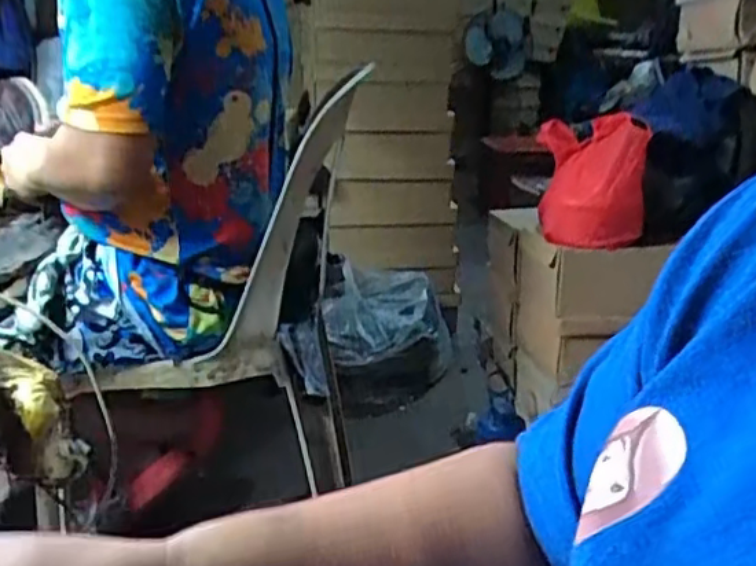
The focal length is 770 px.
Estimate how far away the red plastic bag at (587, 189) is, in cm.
110.8
